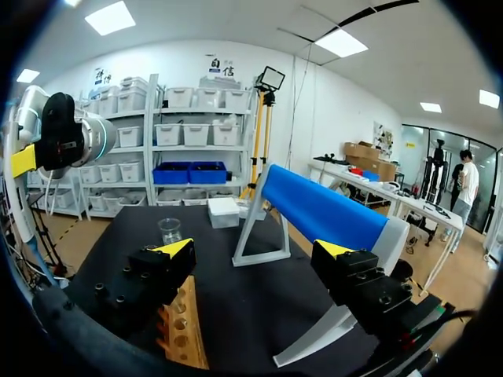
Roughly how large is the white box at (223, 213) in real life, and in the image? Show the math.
Physical span ≈ 10.3 cm
Opposite edges: (209, 213), (238, 213)
Span in pixels = 238 − 209 = 29 px
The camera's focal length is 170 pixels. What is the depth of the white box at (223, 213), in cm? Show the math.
Depth = focal length × physical span / span in pixels = 170 × 10.3 / 29 = 60.4 cm
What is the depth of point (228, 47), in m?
1.85
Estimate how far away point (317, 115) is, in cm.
262.7
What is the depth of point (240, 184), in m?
1.96
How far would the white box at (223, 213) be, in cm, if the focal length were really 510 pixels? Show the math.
Depth = focal length × physical span / span in pixels = 510 × 10.3 / 29 = 181.1 cm
